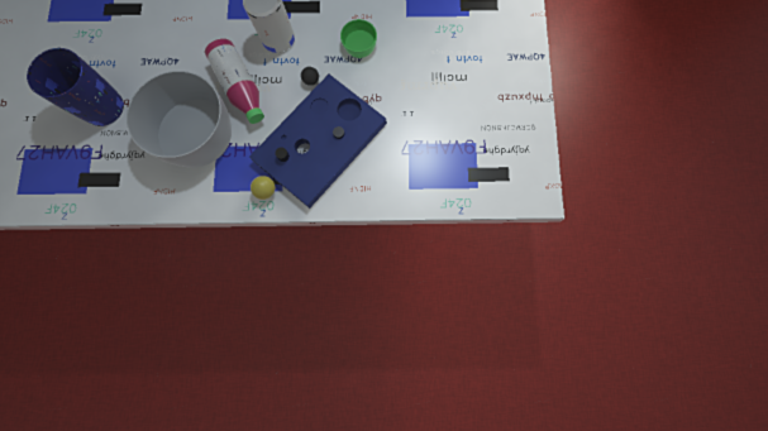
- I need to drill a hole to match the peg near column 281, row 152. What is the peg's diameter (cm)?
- around 2 cm
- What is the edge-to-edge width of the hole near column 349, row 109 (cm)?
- around 5 cm
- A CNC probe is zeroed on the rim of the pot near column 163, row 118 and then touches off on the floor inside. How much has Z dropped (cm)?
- around 8 cm
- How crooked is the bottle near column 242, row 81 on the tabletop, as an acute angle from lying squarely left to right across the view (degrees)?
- around 61 deg
